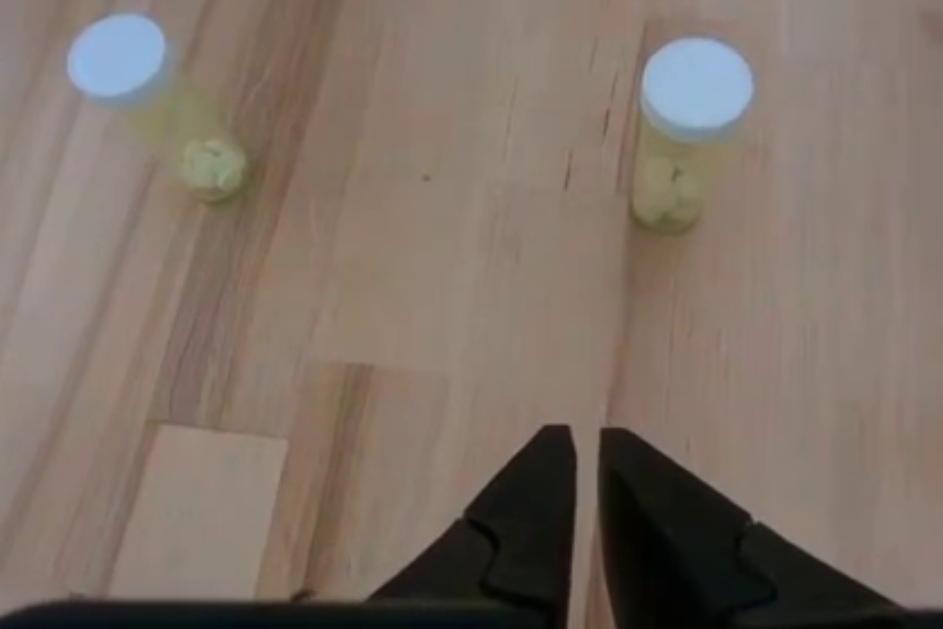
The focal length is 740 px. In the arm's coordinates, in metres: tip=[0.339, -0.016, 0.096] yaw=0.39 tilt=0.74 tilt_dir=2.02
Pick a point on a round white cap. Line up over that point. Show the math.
Round white cap: pixel (120, 62)
Spot straight below the gripper: (590, 551)
Offset right in the image ≈ -0.118 m
Offset up in the image ≈ 0.116 m
Image right, in the arm's axes = (cos(yaw), sin(yaw)) = (cos(0.39), sin(0.39)) = (0.925, 0.380)
Image up, in the arm's axes = (-sin(yaw), cos(yaw)) = (-0.380, 0.925)
Move = offset right × image right + offset up × image up = -0.118 × (0.925, 0.380) + 0.116 × (-0.380, 0.925) = (-0.153, 0.062) m
New position = tip + move = (0.339, -0.016) + (-0.153, 0.062) = (0.186, 0.046) m
Distance to move = √((-0.153)² + 0.062²) = 0.165 m
Already lined up (within 0.02 m)? 0.165 ≥ 0.02, so no
